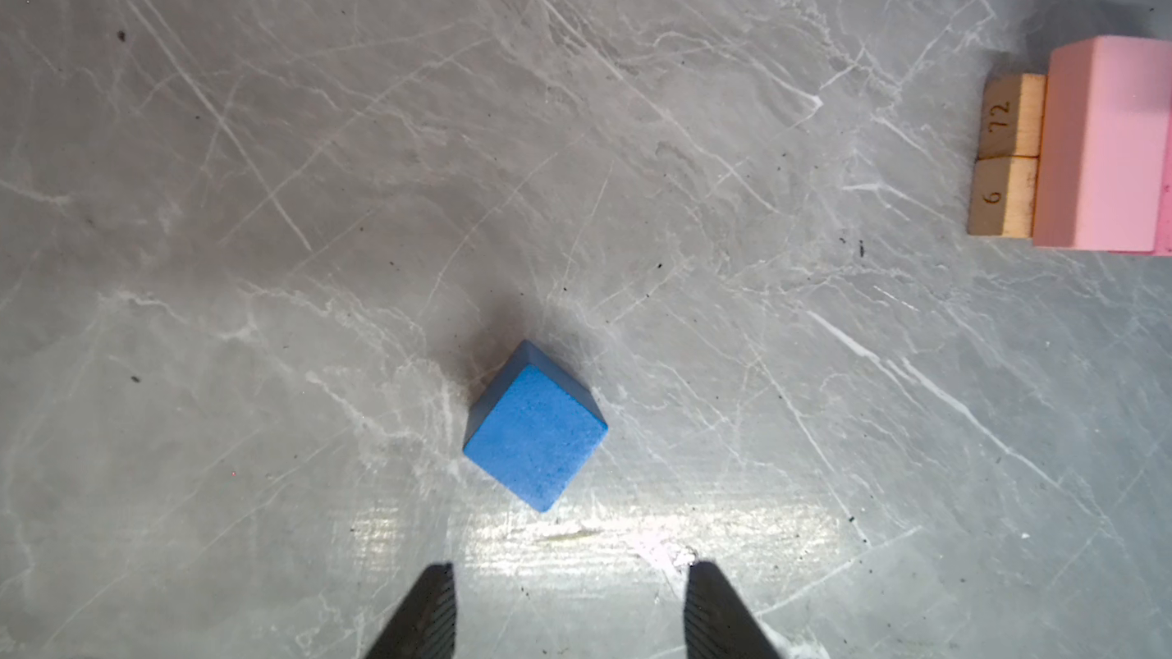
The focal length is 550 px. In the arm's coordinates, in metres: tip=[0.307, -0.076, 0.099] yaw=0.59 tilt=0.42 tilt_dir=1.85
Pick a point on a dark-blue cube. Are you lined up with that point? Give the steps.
Dark-blue cube: at (534, 425)
Spot straight below the gripper: (537, 462)
Offset right in the image ≈ -0.001 m
Offset up in the image ≈ 0.010 m
Image right, in the arm's axes = (cos(yaw), sin(yaw)) = (cos(0.59), sin(0.59)) = (0.831, 0.556)
Image up, in the arm's axes = (-sin(yaw), cos(yaw)) = (-0.556, 0.831)
Move = offset right × image right + offset up × image up = -0.001 × (0.831, 0.556) + 0.010 × (-0.556, 0.831) = (-0.006, 0.008) m
New position = tip + move = (0.307, -0.076) + (-0.006, 0.008) = (0.301, -0.068) m
Distance to move = √((-0.006)² + 0.008²) = 0.010 m
Lined up (within 0.02 m)? 0.010 < 0.02, so yes
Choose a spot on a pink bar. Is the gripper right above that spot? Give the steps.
Pink bar: at (1109, 83)
Spot straight below the gripper: (537, 462)
Offset right in the image ≈ 0.174 m
Offset up in the image ≈ 0.100 m
Image right, in the arm's axes = (cos(yaw), sin(yaw)) = (cos(0.59), sin(0.59)) = (0.831, 0.556)
Image up, in the arm's axes = (-sin(yaw), cos(yaw)) = (-0.556, 0.831)
Move = offset right × image right + offset up × image up = 0.174 × (0.831, 0.556) + 0.100 × (-0.556, 0.831) = (0.089, 0.180) m
New position = tip + move = (0.307, -0.076) + (0.089, 0.180) = (0.396, 0.104) m
Distance to move = √(0.089² + 0.180²) = 0.201 m
Lined up (within 0.02 m)? 0.201 ≥ 0.02, so no
